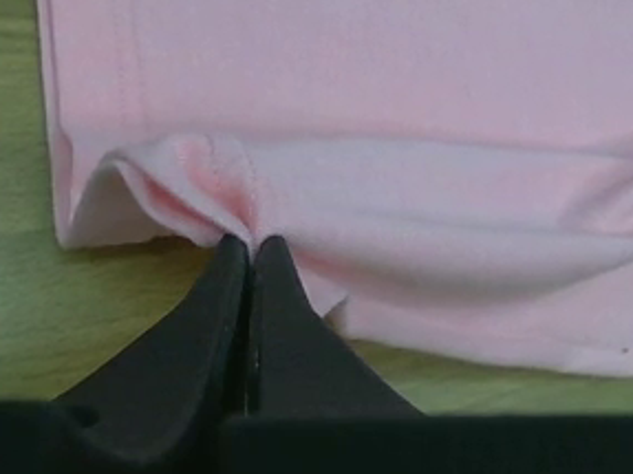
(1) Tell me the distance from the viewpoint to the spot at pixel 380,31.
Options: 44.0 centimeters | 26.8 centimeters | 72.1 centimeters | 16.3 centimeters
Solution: 26.8 centimeters
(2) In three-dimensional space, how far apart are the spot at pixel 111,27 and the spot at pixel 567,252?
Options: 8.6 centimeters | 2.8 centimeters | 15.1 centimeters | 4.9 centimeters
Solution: 15.1 centimeters
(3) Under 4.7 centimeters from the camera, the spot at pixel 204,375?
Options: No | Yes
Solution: No
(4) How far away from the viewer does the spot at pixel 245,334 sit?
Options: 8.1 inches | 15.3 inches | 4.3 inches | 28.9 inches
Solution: 4.3 inches
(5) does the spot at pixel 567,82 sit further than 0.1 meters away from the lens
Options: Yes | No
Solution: Yes
